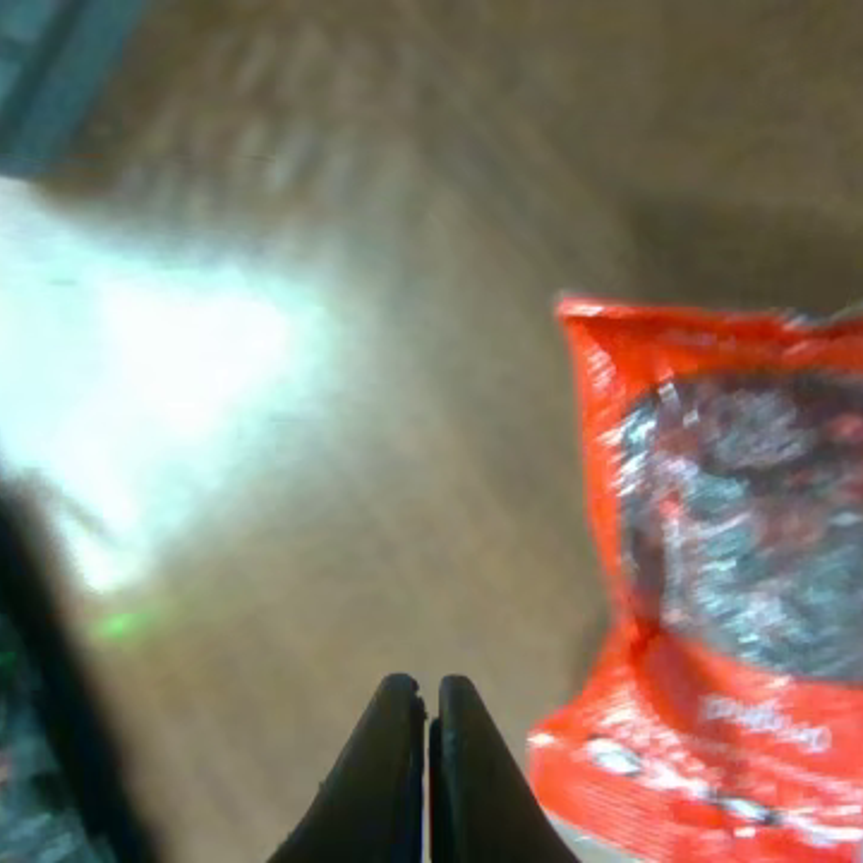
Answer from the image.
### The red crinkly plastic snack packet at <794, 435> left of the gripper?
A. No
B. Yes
A

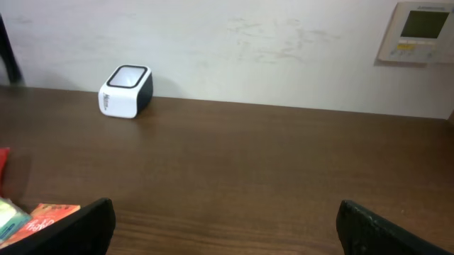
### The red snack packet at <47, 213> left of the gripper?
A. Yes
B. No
A

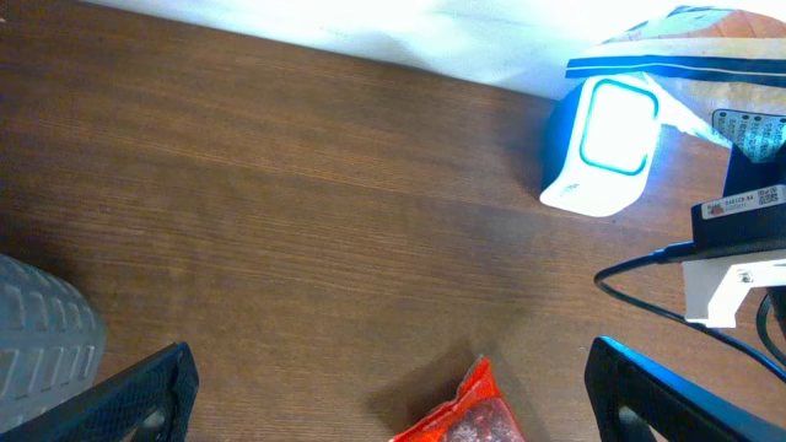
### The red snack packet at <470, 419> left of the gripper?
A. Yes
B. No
B

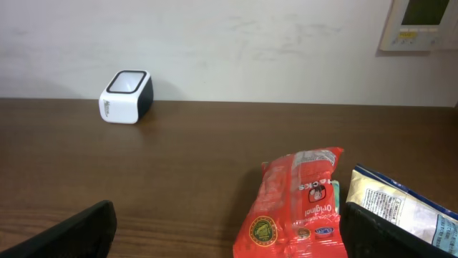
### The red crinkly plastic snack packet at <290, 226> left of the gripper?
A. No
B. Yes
A

